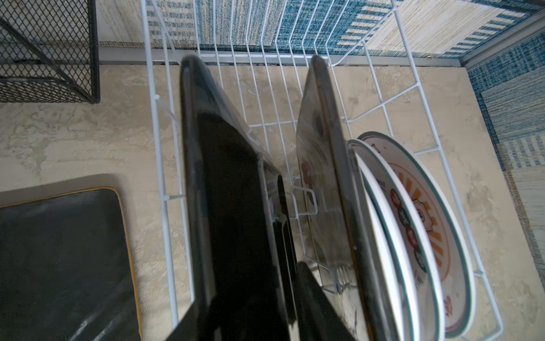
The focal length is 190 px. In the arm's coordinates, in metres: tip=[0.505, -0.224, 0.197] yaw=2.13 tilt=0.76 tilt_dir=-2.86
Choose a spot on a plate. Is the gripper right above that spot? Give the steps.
Plate: at (451, 255)
Spot straight below the gripper: (226, 238)
Gap right in the picture ~ 0.137 m
Gap up in the picture ~ 0.002 m
Picture right, in the arm's axes = (cos(yaw), sin(yaw)) = (cos(2.13), sin(2.13)) = (-0.531, 0.848)
Picture up, in the arm's axes = (-sin(yaw), cos(yaw)) = (-0.848, -0.531)
Move = gap right * picture right + gap up * picture up = 0.137 * (-0.531, 0.848) + 0.002 * (-0.848, -0.531) = (-0.074, 0.115) m
Goal = tip + move = (0.505, -0.224) + (-0.074, 0.115) = (0.431, -0.109) m
Distance to move = sqrt((-0.074)**2 + 0.115**2) = 0.137 m
Lined up (within 0.02 m)? 0.137 >= 0.02, so no
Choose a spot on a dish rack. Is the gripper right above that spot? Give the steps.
Dish rack: at (247, 57)
Spot straight below the gripper: (226, 238)
Gap right in the picture ~ 0.023 m
Gap up in the picture ~ 0.273 m
Picture right, in the arm's axes = (cos(yaw), sin(yaw)) = (cos(2.13), sin(2.13)) = (-0.531, 0.848)
Picture up, in the arm's axes = (-sin(yaw), cos(yaw)) = (-0.848, -0.531)
Move = gap right * picture right + gap up * picture up = 0.023 * (-0.531, 0.848) + 0.273 * (-0.848, -0.531) = (-0.244, -0.125) m
Goal = tip + move = (0.505, -0.224) + (-0.244, -0.125) = (0.261, -0.349) m
Distance to move = sqrt((-0.244)**2 + (-0.125)**2) = 0.274 m
Lined up (within 0.02 m)? 0.274 >= 0.02, so no
